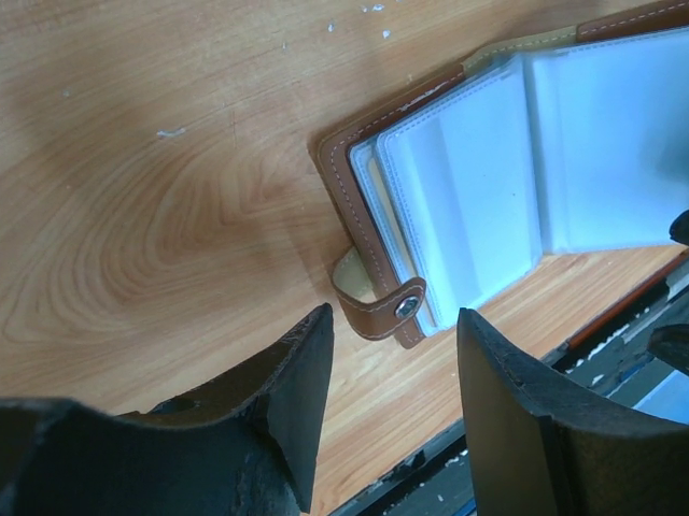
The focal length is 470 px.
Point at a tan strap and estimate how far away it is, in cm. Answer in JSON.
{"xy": [376, 316], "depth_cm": 15.3}
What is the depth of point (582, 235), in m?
0.204
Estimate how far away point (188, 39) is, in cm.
11.3
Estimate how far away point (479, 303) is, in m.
0.204
